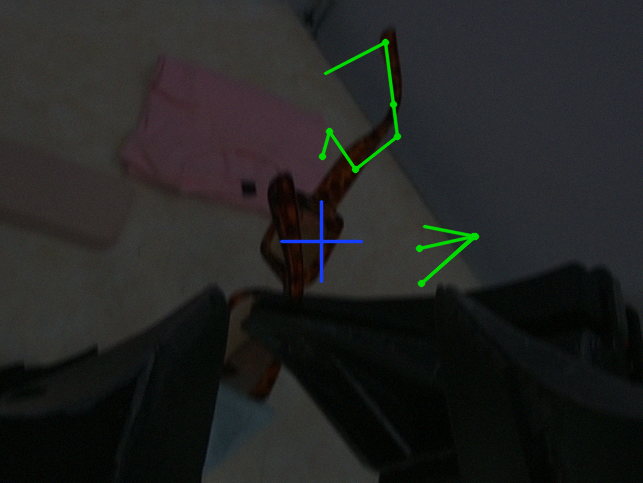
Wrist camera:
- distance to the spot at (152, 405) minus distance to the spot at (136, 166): -41.9 cm
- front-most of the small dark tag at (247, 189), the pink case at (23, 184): The pink case
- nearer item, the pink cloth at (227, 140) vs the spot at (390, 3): The pink cloth at (227, 140)
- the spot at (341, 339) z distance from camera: 17.4 cm
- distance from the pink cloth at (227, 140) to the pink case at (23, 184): 22.6 cm
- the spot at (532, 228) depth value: 70.9 cm
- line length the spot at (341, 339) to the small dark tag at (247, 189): 41.6 cm
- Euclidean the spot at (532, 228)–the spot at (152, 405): 70.6 cm
